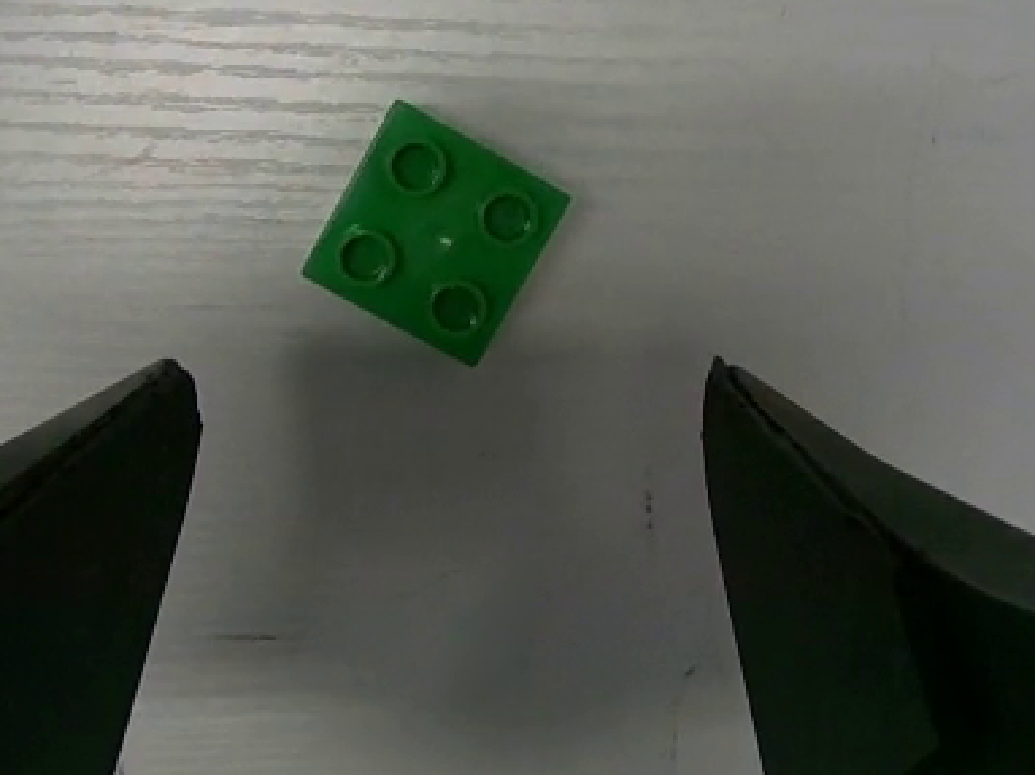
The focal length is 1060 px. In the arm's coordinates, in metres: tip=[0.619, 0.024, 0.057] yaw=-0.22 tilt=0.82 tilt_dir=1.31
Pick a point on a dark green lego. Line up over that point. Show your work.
Dark green lego: at (441, 228)
Spot straight below the gripper: (448, 368)
Error right in the picture ≈ -0.001 m
Error up in the picture ≈ 0.022 m
Picture right, in the arm's axes = (cos(yaw), sin(yaw)) = (cos(-0.22), sin(-0.22)) = (0.976, -0.218)
Picture up, in the arm's axes = (-sin(yaw), cos(yaw)) = (0.218, 0.976)
Move = error right · picture right + error up · picture up = -0.001 · (0.976, -0.218) + 0.022 · (0.218, 0.976) = (0.004, 0.022) m
Goal = tip + move = (0.619, 0.024) + (0.004, 0.022) = (0.623, 0.046) m
Length of the move = √(0.004² + 0.022²) = 0.022 m
Lined up before moving (within 0.02 m)? 0.022 ≥ 0.02, so no
